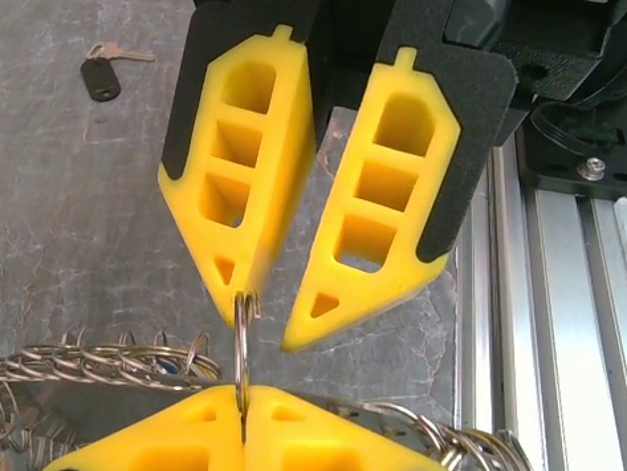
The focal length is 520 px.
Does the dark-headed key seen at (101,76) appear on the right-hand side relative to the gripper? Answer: no
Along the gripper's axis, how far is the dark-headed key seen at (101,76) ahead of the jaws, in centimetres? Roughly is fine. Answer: 31 centimetres from the fingertips.
